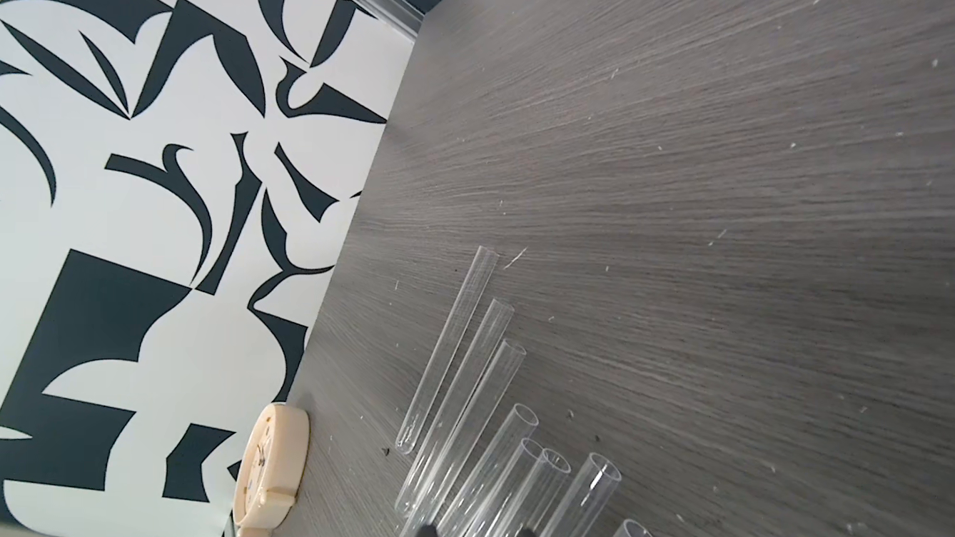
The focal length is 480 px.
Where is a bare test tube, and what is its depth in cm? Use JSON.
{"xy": [472, 285], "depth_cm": 36.1}
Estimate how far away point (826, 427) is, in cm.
15.1
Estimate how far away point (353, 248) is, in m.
0.67
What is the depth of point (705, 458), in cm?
17.9
